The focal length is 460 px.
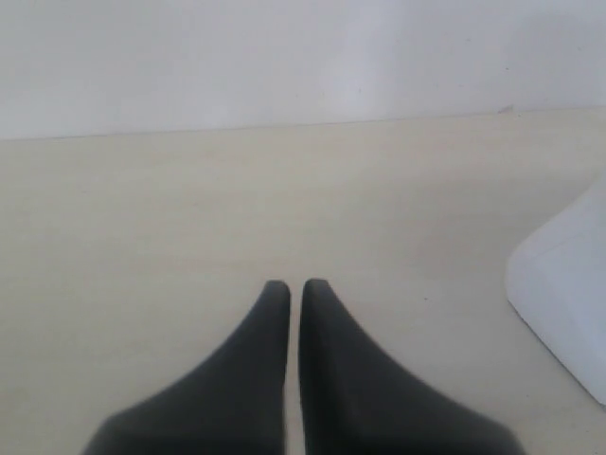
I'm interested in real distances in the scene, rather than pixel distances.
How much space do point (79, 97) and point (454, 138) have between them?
50.8 cm

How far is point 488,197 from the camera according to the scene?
1.651 ft

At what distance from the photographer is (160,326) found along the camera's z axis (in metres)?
0.359

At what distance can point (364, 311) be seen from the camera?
1.207ft

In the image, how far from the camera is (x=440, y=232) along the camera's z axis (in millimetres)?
453

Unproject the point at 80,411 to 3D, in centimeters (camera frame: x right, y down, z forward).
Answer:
(-14.1, 13.1, 30.1)

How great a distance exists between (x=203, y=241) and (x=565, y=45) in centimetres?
56.2

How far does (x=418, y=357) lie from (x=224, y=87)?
45.3cm

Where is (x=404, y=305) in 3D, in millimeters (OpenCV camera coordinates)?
(83, 79, 371)

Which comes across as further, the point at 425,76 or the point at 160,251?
the point at 425,76

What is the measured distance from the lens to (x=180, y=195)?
520 millimetres

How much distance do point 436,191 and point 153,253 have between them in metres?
0.306

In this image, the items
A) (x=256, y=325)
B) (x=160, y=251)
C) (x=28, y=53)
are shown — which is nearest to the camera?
(x=256, y=325)

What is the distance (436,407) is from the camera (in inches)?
2.47

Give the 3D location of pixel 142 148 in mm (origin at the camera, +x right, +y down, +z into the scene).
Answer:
(-212, -77, 626)

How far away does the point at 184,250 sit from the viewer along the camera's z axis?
1.431ft

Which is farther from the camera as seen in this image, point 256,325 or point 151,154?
point 151,154

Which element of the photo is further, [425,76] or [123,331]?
[425,76]

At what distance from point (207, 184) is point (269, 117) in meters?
0.179

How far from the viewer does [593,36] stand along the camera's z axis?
64.4cm

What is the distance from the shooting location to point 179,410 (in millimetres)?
59

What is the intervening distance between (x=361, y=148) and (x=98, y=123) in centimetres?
36.6

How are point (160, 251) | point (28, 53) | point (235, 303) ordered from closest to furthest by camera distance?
point (235, 303) → point (160, 251) → point (28, 53)
